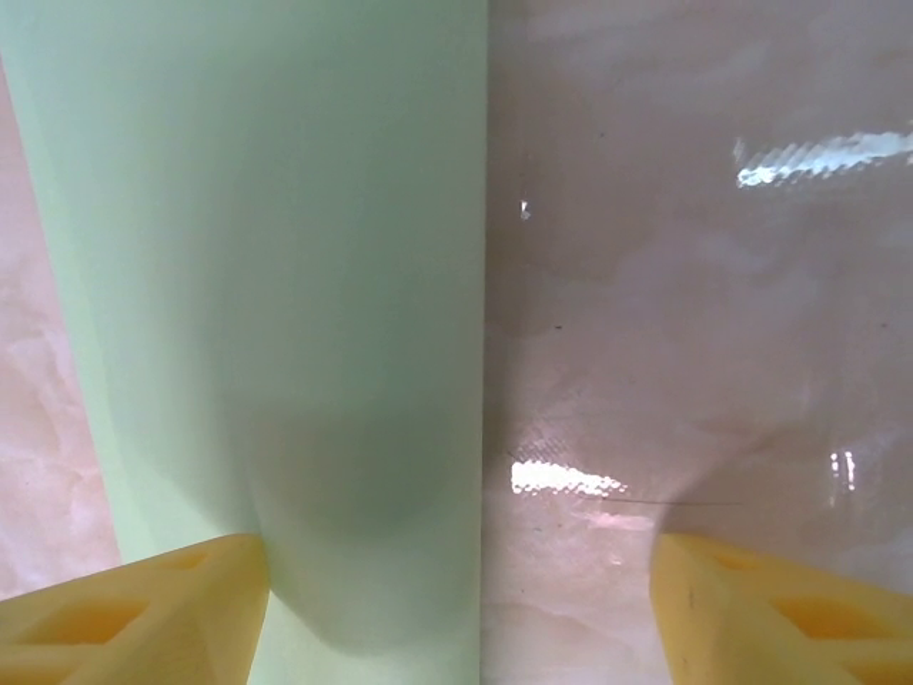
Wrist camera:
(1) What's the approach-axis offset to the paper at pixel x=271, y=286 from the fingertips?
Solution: about 1.1 cm
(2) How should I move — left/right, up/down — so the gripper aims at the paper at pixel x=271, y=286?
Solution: left: 2.8 cm, then up: 4.4 cm
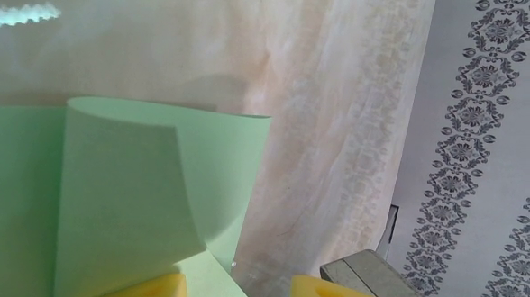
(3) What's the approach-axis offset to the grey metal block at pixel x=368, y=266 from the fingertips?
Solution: about 2.7 cm
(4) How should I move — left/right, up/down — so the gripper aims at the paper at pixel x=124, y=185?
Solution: left: 2.5 cm, then up: 3.4 cm
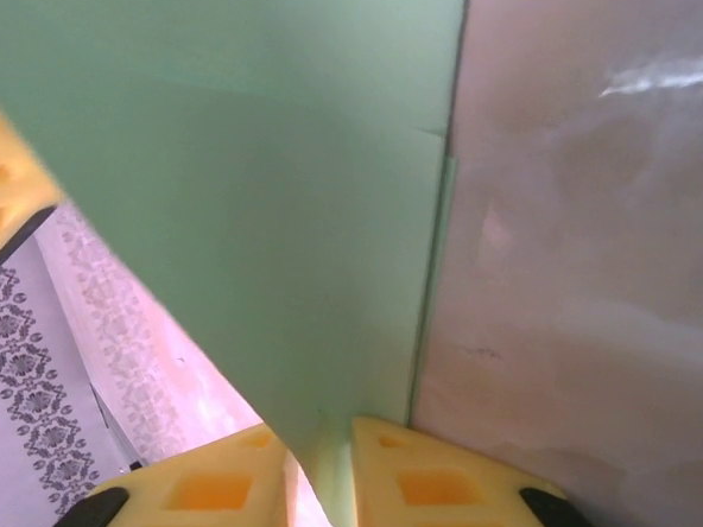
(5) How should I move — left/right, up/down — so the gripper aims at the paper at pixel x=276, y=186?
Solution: left: 0.8 cm, then up: 5.1 cm
